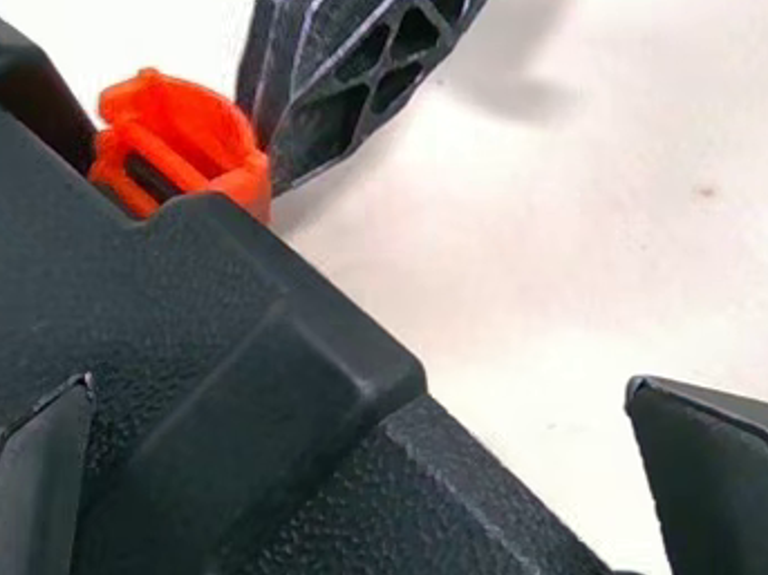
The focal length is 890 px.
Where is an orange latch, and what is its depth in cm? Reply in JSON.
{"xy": [175, 137], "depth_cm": 14.0}
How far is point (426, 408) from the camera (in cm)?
10.8
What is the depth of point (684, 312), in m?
0.15
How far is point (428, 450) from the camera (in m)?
0.10
